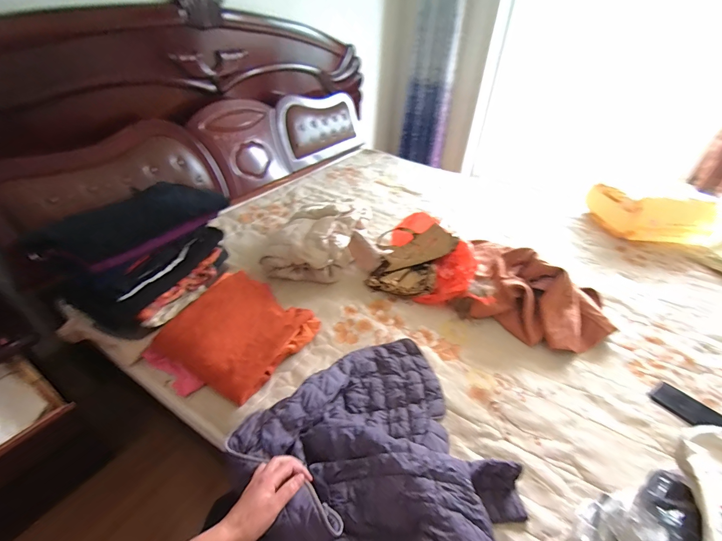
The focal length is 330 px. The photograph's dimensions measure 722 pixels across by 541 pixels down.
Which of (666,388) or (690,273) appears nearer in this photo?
(666,388)

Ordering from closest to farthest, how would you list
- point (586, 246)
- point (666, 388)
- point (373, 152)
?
point (666, 388), point (586, 246), point (373, 152)

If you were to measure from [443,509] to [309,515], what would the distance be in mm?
193

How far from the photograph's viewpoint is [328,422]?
62.6 centimetres

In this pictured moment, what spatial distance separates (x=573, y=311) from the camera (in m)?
0.957

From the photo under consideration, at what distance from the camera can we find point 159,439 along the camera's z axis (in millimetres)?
1104

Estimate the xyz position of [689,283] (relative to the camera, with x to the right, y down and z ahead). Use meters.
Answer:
(1.183, 0.047, 1.209)

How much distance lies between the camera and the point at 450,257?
3.671 ft

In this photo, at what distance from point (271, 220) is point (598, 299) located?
128.4 centimetres

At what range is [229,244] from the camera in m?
1.329

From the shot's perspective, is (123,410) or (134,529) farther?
(123,410)

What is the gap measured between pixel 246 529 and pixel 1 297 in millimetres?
893

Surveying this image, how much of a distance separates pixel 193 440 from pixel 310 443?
69.7 cm

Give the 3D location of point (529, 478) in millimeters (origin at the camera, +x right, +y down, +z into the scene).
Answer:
(323, 399, 642)

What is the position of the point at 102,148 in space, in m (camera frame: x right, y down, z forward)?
(-0.875, -0.413, 1.133)

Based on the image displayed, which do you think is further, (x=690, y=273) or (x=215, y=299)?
(x=690, y=273)

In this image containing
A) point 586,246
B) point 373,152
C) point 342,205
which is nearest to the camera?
point 342,205

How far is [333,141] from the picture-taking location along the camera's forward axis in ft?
7.225

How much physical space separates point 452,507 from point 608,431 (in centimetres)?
48.0

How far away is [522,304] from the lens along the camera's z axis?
95.3cm

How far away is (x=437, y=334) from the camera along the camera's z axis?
94.8cm

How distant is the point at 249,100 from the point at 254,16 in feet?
1.297

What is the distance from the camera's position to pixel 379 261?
114.9cm
